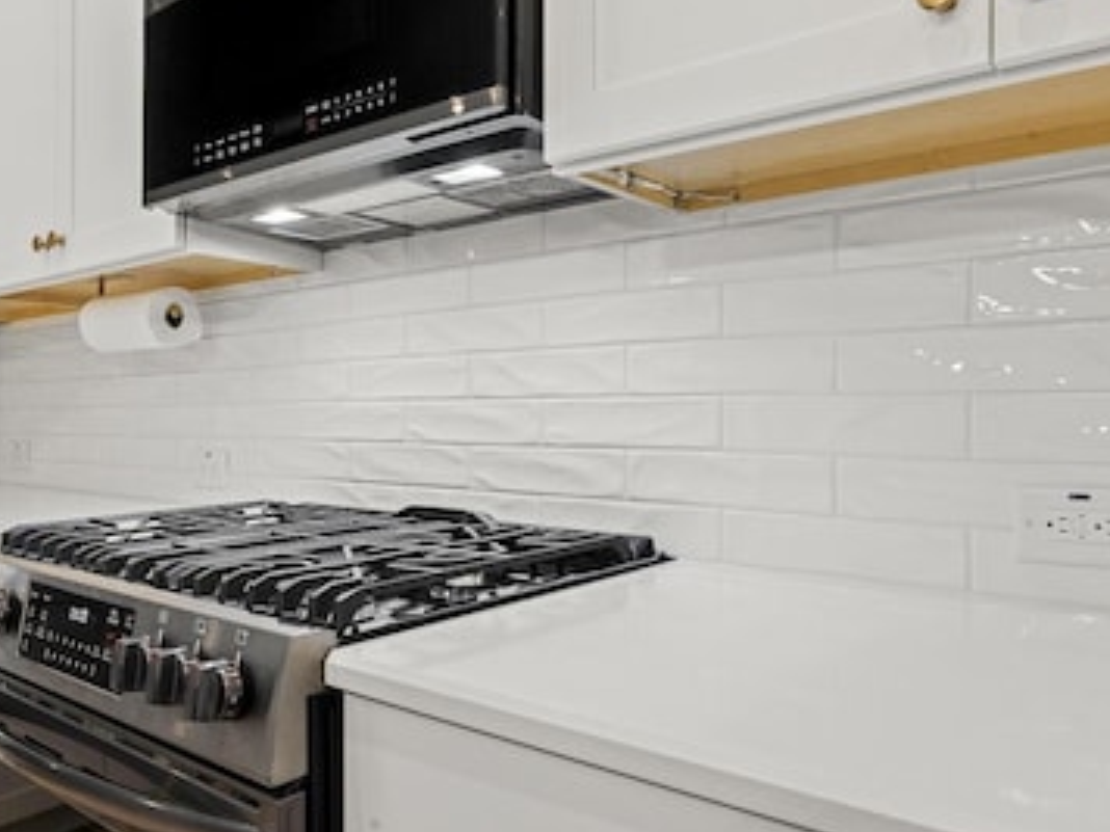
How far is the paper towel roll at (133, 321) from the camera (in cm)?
203.7
